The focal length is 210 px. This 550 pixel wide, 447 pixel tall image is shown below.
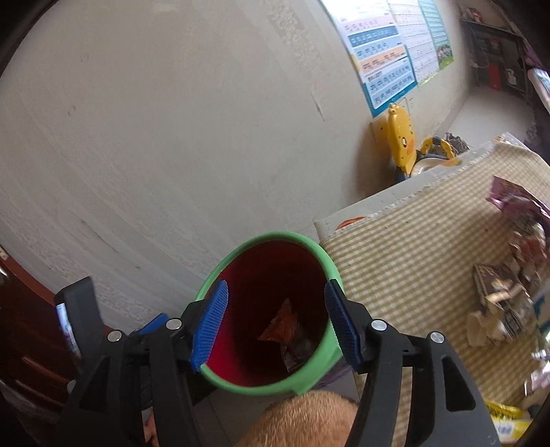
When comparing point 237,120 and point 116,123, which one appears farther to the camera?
point 237,120

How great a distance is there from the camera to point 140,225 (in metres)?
0.390

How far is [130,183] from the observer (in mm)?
339

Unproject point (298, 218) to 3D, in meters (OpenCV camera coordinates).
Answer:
(0.067, -0.037, 0.601)

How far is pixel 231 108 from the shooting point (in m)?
0.370

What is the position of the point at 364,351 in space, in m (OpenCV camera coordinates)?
(0.034, 0.046, 0.066)

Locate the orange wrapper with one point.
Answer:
[280, 327]

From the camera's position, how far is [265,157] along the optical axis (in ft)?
1.518

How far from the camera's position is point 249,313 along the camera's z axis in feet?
1.338

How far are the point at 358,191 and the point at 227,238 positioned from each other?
0.456m

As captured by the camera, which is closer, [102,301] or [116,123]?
[116,123]

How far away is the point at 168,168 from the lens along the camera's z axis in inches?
14.53

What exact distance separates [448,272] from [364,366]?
0.215 metres

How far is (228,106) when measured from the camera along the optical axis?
0.365 m

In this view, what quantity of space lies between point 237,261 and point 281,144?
11.29 inches

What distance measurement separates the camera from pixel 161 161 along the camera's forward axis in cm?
35.4

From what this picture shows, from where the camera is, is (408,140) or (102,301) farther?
(408,140)

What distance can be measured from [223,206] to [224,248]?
0.372 feet
